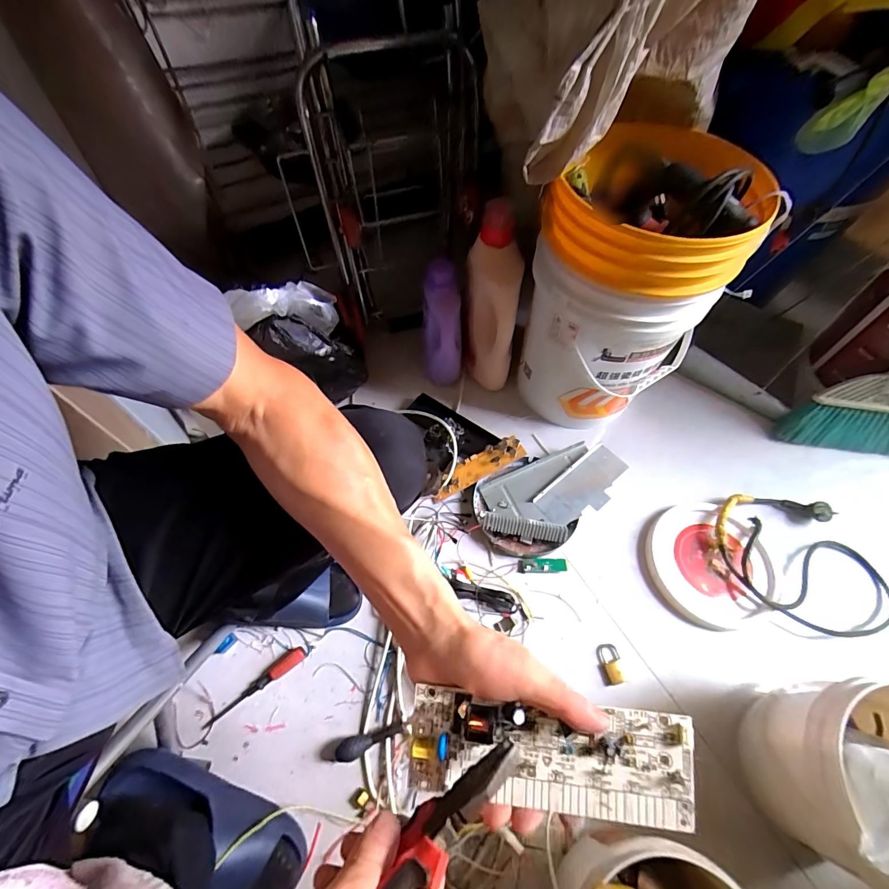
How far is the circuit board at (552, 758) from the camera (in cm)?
28.4
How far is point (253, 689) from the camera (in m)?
0.65
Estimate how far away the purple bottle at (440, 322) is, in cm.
92.8
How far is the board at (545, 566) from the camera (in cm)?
77.1
